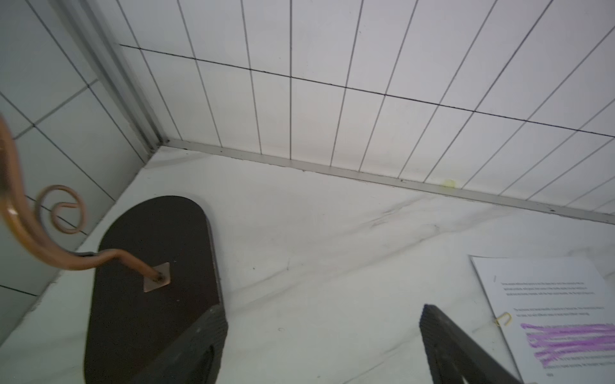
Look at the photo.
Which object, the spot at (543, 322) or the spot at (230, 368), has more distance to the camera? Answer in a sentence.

The spot at (543, 322), it's more distant.

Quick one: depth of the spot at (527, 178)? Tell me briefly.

About 0.384 m.

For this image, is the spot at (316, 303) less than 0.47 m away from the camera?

yes

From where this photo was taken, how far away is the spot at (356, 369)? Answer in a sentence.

The camera is 0.228 m from the spot at (356, 369).

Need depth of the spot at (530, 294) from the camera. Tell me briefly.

Around 0.297 m.

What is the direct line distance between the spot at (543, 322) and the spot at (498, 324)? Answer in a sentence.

It's about 0.066 m.

